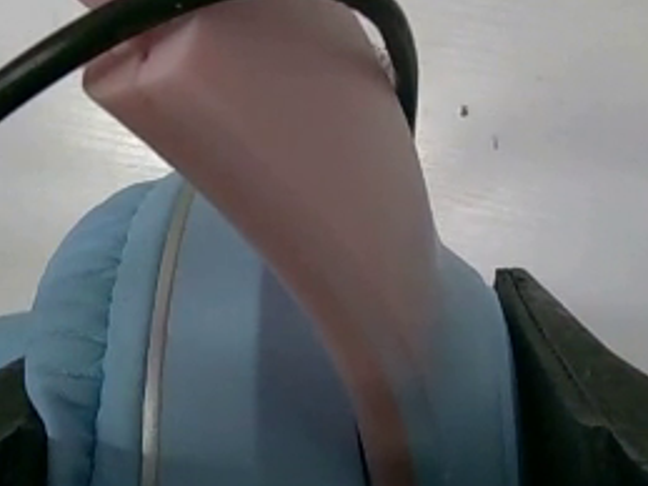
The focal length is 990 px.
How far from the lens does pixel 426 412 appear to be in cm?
9.4

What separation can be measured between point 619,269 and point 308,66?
0.369 m

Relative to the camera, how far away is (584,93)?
43.4 centimetres

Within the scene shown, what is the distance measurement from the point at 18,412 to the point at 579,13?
0.388 metres

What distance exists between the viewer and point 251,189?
8.1 cm

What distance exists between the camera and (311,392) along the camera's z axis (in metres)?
0.094

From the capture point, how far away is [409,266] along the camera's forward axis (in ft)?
0.316

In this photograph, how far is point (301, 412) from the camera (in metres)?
0.093

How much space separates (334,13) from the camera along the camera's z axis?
95 millimetres

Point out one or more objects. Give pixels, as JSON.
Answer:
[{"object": "thin black cable", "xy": [33, 78]}]

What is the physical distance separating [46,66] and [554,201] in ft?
1.261

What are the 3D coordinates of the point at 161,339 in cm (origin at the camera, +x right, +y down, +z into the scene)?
(-1.5, 0.9, 9.5)

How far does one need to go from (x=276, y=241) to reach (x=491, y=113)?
0.376 m

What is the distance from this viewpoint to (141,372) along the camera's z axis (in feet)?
0.306

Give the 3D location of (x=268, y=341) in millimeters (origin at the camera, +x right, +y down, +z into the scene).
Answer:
(-5, 9, 95)

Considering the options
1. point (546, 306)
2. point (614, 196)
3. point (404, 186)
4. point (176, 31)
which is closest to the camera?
point (176, 31)

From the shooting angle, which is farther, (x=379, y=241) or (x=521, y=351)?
(x=521, y=351)
